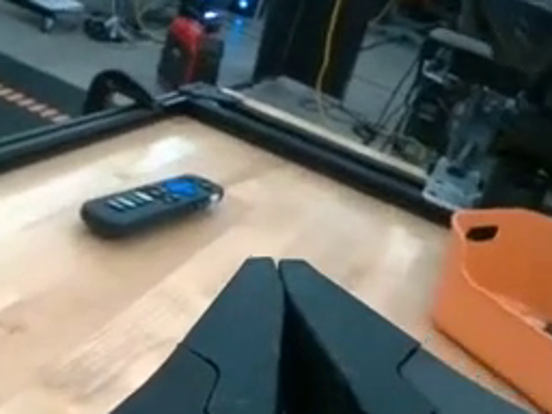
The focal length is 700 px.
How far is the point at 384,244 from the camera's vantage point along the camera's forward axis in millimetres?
649

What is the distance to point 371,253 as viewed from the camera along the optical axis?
619 millimetres

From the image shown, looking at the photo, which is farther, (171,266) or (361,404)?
(171,266)

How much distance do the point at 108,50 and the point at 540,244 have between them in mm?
4129

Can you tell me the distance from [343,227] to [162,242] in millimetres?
202

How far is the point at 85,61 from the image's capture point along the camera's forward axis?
4.035 metres

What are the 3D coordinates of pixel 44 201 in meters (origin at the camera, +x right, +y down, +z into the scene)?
(-0.174, -0.004, 0.512)

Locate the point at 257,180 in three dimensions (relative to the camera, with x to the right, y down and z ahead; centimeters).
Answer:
(-1.9, -2.7, 69.0)

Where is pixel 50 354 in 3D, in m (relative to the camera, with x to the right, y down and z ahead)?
(-0.120, 0.078, 0.366)

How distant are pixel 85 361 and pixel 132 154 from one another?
31.4 centimetres

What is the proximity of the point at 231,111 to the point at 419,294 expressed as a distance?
0.361m

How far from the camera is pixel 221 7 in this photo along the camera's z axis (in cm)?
527.0

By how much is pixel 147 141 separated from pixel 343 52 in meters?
3.839

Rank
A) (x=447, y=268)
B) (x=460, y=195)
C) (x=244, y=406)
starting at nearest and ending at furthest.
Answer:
(x=244, y=406) < (x=447, y=268) < (x=460, y=195)

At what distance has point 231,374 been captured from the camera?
2.69 inches

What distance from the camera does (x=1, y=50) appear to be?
3696 mm

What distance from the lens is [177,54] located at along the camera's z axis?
3.830 metres

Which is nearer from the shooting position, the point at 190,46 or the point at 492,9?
the point at 492,9

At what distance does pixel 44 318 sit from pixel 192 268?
12.9 centimetres

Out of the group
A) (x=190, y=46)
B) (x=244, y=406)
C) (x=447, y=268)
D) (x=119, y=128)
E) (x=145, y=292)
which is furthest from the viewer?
(x=190, y=46)

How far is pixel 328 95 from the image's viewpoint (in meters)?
4.498

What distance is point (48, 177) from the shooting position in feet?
1.798
